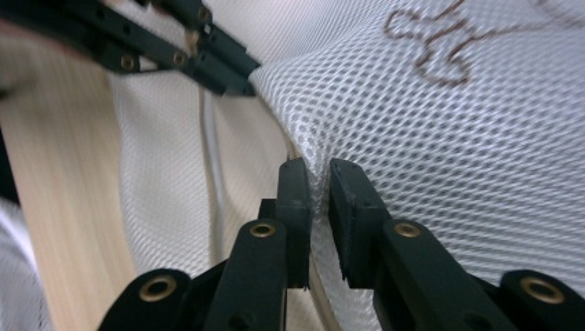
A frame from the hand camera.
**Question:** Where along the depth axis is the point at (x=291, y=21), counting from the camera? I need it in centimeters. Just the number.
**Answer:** 22.2

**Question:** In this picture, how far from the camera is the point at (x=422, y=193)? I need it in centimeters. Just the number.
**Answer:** 11.1

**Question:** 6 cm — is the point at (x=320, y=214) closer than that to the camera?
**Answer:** No.

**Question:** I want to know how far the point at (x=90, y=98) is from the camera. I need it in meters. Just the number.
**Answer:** 0.248

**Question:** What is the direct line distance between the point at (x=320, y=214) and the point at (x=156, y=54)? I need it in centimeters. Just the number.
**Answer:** 10.3

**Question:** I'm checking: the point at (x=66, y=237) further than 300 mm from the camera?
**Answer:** No.

